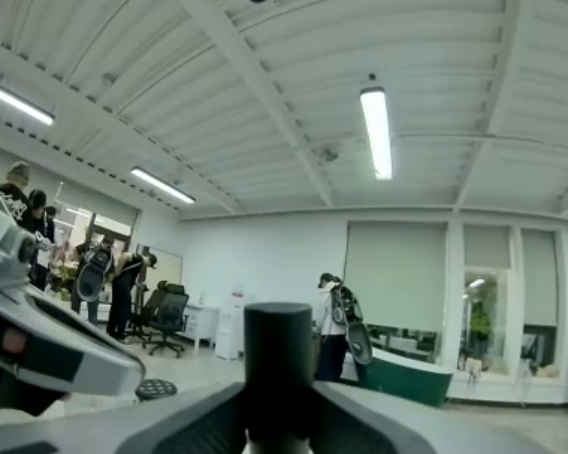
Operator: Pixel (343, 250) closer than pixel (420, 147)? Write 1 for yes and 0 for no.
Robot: 0
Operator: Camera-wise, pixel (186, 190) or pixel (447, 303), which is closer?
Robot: Pixel (447, 303)
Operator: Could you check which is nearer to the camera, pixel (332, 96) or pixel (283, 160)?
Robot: Pixel (332, 96)
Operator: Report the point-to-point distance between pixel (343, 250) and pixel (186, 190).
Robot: Approx. 3.02 meters
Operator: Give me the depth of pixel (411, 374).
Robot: Approx. 1.89 meters
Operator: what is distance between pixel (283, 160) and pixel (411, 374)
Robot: Approx. 3.02 meters
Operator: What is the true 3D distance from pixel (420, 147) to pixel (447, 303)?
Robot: Approx. 2.08 meters
